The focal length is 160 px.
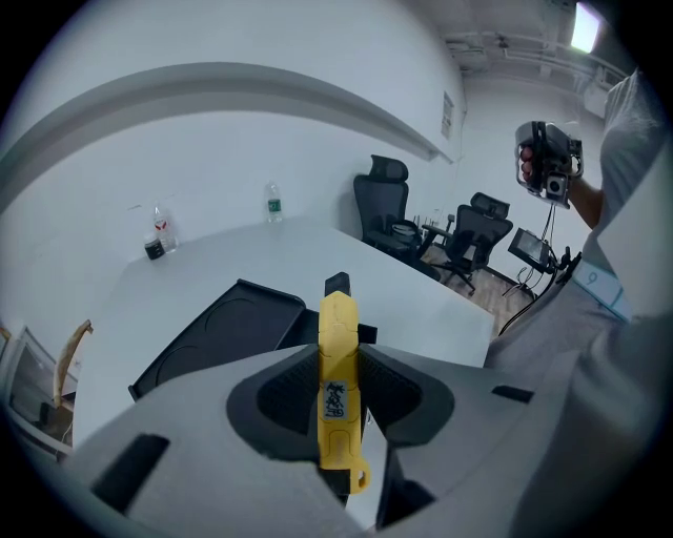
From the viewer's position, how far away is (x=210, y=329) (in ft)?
0.668

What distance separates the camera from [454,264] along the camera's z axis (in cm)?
140.2

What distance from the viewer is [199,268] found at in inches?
17.77

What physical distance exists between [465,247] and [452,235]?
53.6 centimetres

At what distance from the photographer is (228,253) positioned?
538 millimetres

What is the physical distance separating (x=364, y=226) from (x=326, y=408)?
103.4 centimetres

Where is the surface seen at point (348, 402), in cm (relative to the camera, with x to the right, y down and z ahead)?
(0.9, 8.9, 8.5)

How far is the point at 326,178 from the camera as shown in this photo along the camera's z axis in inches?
36.59

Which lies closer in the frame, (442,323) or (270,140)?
(442,323)

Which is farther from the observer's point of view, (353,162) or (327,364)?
(353,162)

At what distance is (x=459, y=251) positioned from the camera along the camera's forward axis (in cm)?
131.8

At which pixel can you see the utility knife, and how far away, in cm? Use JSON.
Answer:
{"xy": [337, 387], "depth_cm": 8.8}

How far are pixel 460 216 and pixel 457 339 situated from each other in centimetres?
135.8

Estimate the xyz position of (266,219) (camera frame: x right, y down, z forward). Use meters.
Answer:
(-0.379, -0.266, 0.829)

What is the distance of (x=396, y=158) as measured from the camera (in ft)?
4.019

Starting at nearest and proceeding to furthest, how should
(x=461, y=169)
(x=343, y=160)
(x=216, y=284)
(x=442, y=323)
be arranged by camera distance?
1. (x=442, y=323)
2. (x=216, y=284)
3. (x=343, y=160)
4. (x=461, y=169)

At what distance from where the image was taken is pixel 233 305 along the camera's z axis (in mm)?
248

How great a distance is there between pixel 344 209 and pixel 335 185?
0.652ft
